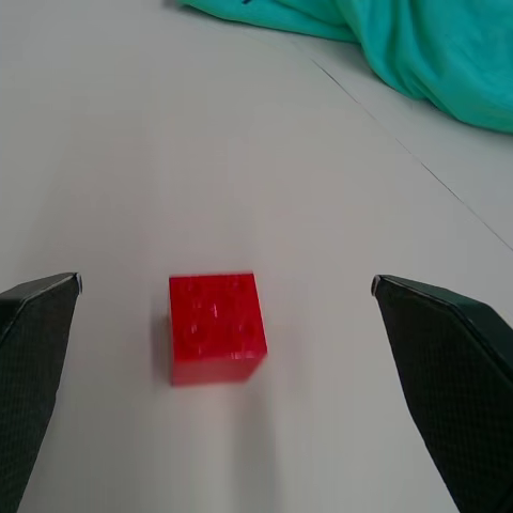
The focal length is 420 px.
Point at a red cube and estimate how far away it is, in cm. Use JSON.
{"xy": [215, 325], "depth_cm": 13.4}
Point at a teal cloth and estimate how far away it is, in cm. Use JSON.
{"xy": [421, 60], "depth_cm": 28.0}
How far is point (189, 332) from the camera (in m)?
0.133
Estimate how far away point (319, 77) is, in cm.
30.6
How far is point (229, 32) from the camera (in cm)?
32.0
